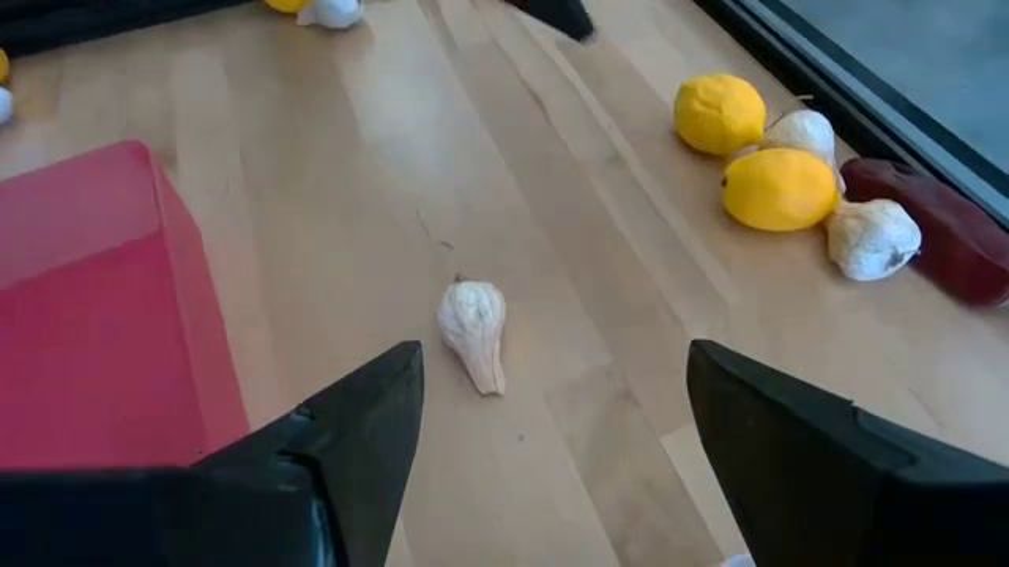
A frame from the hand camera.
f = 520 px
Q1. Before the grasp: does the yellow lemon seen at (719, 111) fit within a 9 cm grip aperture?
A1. Yes

